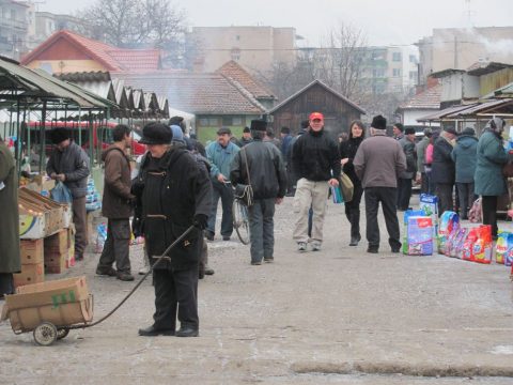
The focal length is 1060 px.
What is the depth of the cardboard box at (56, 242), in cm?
1264.1
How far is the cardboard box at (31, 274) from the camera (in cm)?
1137.5
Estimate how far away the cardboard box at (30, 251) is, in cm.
1140.6
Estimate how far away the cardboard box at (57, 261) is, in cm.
1267.2
